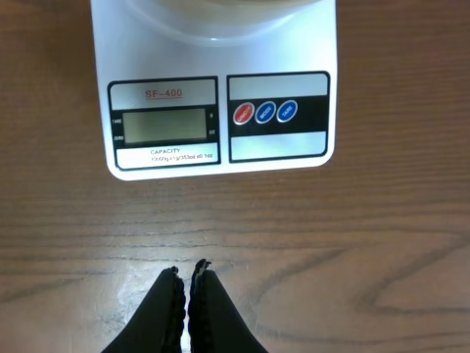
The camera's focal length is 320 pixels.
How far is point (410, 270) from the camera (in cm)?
24.5
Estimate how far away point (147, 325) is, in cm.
6.3
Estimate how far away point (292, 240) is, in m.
0.234
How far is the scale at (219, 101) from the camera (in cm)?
20.5
